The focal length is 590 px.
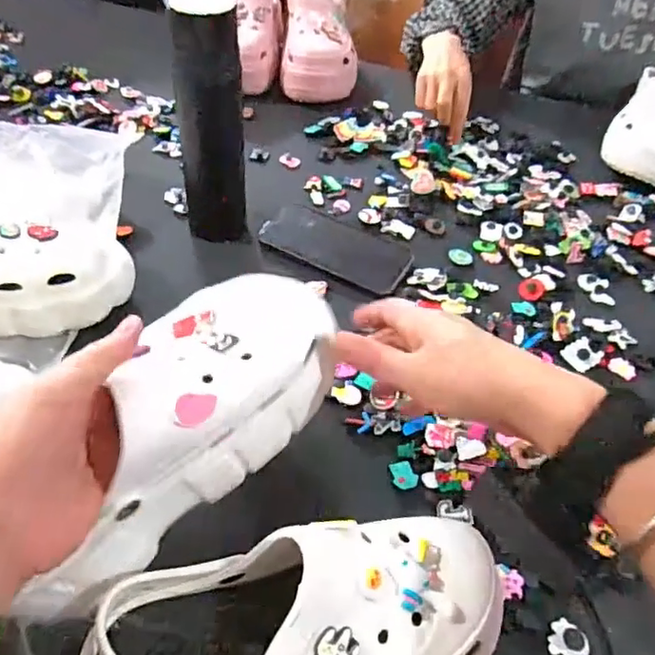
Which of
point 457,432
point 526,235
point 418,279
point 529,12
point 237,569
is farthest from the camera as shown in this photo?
point 529,12

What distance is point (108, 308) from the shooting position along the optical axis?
539 mm

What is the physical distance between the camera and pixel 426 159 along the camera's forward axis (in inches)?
30.36

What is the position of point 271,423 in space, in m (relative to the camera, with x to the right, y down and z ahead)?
(-0.034, 0.057, 0.352)

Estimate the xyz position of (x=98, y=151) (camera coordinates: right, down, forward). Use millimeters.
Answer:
(-256, -196, 656)

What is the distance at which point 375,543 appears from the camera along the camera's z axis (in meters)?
0.343

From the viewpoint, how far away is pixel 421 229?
690mm

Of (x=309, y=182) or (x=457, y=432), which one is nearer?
(x=457, y=432)

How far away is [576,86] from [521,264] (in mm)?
487

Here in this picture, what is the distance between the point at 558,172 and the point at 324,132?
318mm

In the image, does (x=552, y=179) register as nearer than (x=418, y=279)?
No

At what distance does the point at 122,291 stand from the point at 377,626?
0.372 m

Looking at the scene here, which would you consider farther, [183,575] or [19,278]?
[19,278]

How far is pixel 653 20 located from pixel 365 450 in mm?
811

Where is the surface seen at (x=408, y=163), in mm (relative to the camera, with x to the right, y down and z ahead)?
(106, -213, 769)

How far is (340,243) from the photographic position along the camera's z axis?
25.53 inches

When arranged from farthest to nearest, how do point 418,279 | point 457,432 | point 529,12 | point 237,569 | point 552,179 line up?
point 529,12 > point 552,179 > point 418,279 > point 457,432 > point 237,569

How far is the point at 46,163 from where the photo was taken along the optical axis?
0.627 meters

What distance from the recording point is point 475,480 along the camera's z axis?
1.518 feet

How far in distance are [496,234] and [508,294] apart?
0.101m

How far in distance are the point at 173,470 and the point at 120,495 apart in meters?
0.032

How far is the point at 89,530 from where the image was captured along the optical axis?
292mm

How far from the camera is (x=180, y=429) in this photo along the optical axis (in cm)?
30.7
